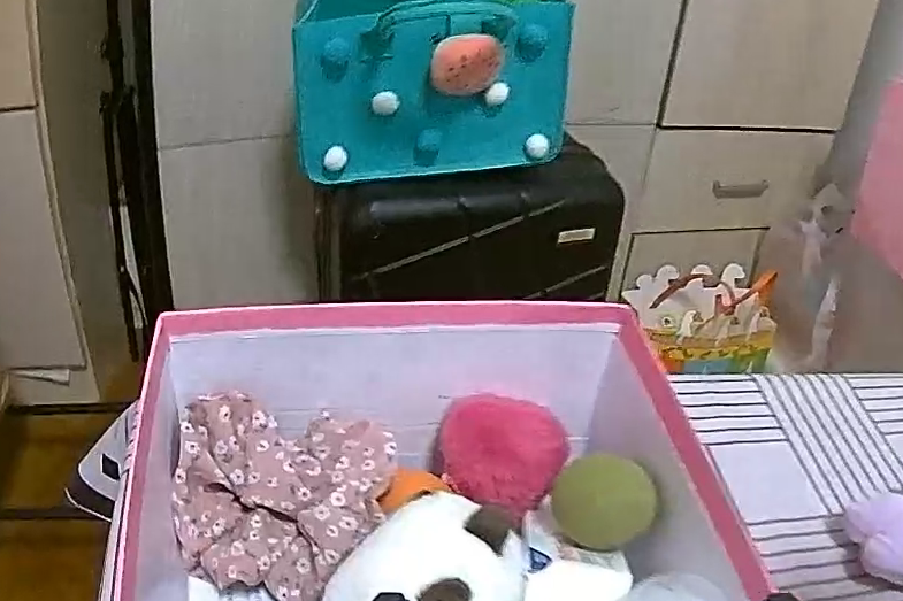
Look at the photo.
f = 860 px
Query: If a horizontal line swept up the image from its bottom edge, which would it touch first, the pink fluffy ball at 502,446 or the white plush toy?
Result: The white plush toy
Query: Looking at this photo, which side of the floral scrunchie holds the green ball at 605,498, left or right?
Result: Right
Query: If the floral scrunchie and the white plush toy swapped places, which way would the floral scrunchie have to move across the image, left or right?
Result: Right
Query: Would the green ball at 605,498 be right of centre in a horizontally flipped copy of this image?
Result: No
